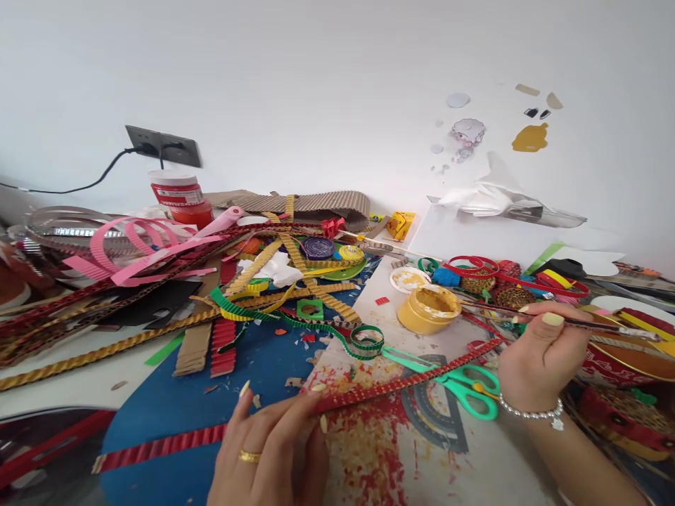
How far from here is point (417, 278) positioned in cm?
35.4

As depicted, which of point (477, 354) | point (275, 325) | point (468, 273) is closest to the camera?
point (477, 354)

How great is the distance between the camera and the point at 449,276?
330 millimetres

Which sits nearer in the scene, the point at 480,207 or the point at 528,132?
the point at 480,207

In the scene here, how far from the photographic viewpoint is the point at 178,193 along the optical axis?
0.376m

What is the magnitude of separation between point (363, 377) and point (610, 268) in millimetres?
653

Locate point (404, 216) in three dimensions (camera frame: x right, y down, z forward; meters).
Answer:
(0.156, -0.110, 0.491)

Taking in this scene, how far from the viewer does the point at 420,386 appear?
0.217 m

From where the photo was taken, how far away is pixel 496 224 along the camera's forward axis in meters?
0.330

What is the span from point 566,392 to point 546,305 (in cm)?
18.8

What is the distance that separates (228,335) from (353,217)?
40.7cm

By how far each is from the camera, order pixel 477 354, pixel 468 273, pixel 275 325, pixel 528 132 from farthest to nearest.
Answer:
pixel 528 132, pixel 468 273, pixel 275 325, pixel 477 354

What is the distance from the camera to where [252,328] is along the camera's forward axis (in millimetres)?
275

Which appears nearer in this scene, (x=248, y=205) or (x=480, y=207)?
(x=480, y=207)

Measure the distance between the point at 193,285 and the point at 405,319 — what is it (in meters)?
0.268

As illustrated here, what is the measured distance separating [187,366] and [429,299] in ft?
0.899

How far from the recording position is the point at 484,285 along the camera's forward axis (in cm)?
30.9

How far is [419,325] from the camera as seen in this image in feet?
0.891

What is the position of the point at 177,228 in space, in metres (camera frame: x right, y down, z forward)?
(-0.229, -0.048, 0.364)

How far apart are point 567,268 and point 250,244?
546 millimetres

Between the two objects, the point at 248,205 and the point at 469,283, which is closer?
the point at 469,283

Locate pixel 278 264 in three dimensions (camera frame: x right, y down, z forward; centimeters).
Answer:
(-7.1, 1.9, 29.3)

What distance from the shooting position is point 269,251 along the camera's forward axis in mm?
321
